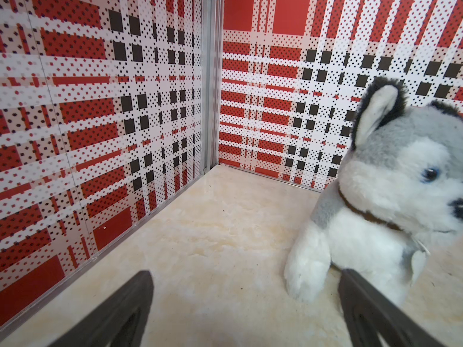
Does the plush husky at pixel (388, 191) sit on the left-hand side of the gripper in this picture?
no
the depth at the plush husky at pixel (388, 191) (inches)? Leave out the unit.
6.5
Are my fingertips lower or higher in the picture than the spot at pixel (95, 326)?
higher
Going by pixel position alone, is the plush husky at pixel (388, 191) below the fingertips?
no
